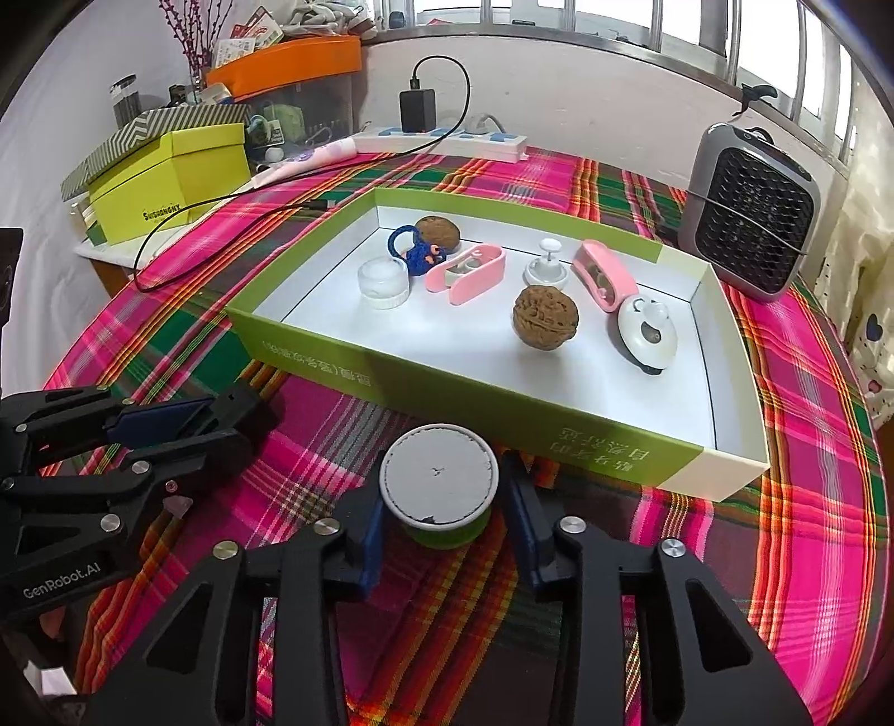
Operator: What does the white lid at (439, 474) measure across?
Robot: roughly 3.3 cm
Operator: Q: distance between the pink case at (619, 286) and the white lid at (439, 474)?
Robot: roughly 14.2 cm
